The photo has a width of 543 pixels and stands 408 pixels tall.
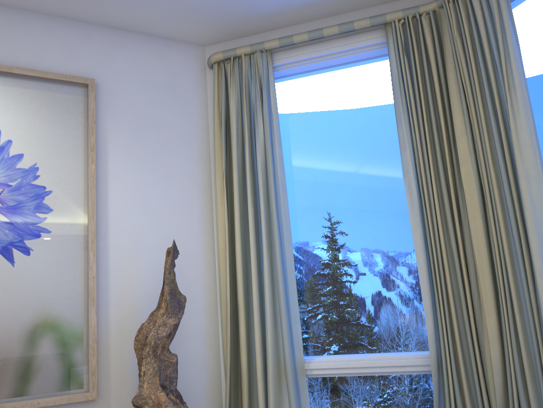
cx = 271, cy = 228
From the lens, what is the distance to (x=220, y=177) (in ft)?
7.83

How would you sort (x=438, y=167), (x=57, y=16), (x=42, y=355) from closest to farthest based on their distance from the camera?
(x=42, y=355) → (x=438, y=167) → (x=57, y=16)

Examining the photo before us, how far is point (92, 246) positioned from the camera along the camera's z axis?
2095mm

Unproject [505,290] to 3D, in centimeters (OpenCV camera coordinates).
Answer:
(92, 24, 185)

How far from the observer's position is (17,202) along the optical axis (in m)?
2.01

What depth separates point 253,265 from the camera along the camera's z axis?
2217 millimetres

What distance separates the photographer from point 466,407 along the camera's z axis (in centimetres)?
191

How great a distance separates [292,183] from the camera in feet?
7.88

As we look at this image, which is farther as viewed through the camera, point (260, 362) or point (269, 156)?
point (269, 156)

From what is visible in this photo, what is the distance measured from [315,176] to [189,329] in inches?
38.3

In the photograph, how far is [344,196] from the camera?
7.59 ft

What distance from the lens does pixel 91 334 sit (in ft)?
6.65

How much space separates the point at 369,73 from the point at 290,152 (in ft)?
1.85

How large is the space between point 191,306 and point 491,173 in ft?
4.80

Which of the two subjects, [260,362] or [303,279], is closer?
[260,362]

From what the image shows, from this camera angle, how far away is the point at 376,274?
222cm

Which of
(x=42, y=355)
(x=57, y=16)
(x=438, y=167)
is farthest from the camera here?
(x=57, y=16)

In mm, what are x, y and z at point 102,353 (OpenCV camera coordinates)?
(-743, 542, 2060)

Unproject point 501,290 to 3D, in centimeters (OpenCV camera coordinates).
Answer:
(91, 24, 186)

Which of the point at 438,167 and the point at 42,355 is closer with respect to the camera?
the point at 42,355

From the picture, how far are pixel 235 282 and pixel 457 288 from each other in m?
1.02

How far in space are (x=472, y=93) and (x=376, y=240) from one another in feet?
2.51

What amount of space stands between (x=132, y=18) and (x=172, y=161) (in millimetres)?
712
